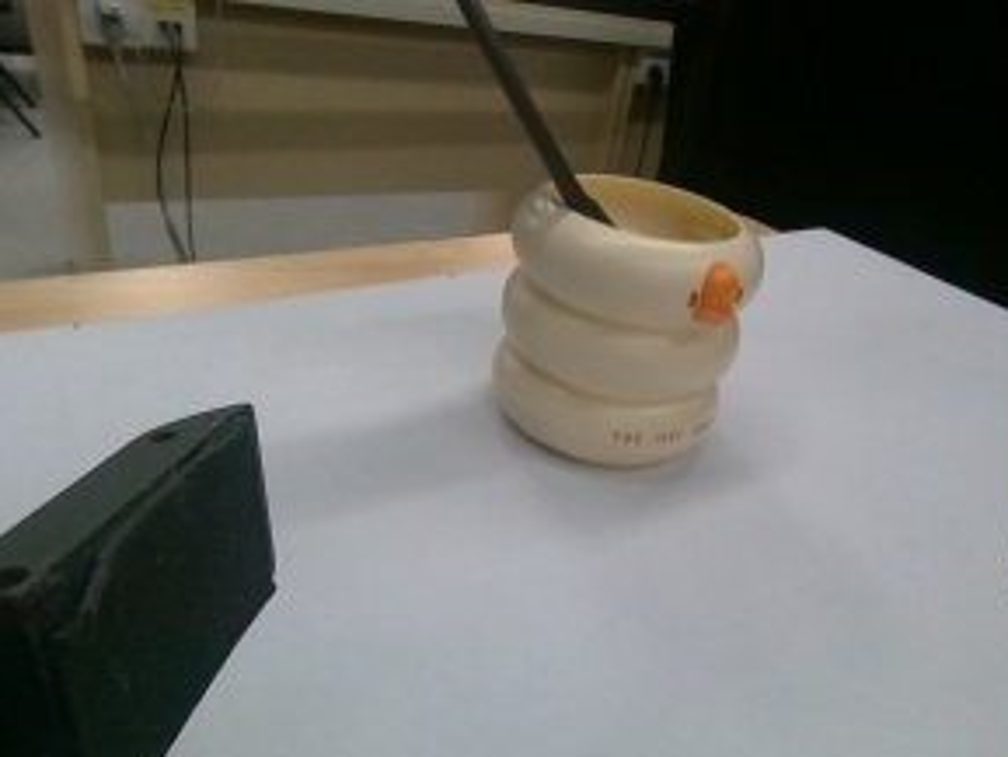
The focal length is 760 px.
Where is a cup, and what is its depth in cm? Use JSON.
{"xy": [629, 291], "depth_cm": 27.4}
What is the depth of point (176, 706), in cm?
7.2
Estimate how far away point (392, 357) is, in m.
0.375
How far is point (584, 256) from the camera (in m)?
0.276
